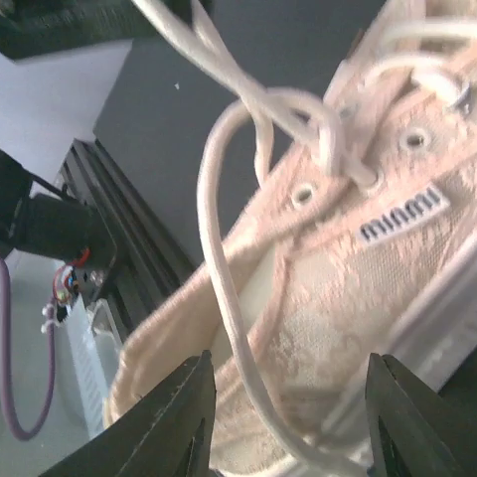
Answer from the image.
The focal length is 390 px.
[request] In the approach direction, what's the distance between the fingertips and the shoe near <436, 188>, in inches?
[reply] 1.0 in.
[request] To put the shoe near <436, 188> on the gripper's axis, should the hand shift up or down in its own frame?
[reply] Up.
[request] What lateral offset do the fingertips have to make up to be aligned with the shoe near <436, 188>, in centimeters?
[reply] Right: 3.8 cm.
